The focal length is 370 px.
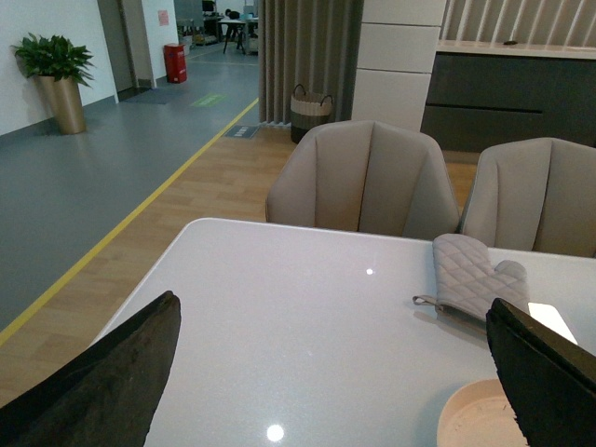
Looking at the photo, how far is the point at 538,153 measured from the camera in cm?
81.6

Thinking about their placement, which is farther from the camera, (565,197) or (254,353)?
(565,197)

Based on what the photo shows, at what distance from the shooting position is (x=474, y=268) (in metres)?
0.657

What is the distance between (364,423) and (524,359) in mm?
401

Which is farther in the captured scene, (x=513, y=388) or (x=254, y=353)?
(x=254, y=353)

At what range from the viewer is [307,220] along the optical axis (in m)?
0.929

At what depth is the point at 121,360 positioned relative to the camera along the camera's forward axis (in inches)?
2.86

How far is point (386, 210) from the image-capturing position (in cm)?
90.4

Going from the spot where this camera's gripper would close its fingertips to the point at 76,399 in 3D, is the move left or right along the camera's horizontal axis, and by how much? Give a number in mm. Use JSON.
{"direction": "left", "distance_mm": 47}

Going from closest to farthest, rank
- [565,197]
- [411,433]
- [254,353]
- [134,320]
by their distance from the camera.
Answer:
1. [134,320]
2. [411,433]
3. [254,353]
4. [565,197]

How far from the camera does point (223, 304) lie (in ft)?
2.006

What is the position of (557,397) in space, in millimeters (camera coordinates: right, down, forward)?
(53, 34, 75)

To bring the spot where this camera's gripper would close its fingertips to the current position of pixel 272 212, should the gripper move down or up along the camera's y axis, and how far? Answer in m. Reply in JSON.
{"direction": "up", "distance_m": 0.060}

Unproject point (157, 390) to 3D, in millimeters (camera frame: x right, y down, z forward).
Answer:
(-34, 39, 89)

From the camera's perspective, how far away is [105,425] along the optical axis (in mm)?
68

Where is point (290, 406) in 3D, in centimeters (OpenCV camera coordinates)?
(-0.9, 21.6, 45.0)

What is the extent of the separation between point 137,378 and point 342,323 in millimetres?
520

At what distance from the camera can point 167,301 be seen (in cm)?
9.3

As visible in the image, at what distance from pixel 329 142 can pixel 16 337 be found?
1.405m

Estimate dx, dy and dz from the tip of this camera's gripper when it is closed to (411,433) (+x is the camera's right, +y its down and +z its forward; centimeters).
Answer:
(12.1, 21.2, 31.9)

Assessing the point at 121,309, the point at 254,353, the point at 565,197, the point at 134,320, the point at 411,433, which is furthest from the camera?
the point at 565,197

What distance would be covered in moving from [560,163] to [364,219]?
0.444 m

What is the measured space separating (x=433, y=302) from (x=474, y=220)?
1.089ft

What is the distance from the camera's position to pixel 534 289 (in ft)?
2.149

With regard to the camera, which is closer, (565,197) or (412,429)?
(412,429)

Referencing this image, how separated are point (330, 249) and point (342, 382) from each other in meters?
0.325

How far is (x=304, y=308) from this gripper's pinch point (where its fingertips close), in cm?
51.3
